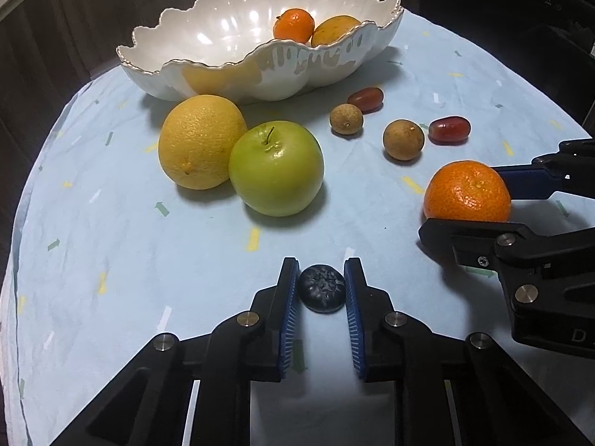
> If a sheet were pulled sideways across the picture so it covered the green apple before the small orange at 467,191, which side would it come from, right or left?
left
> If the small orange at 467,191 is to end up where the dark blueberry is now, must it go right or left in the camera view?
left
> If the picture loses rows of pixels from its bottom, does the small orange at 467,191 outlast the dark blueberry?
yes
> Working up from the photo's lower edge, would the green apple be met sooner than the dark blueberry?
no
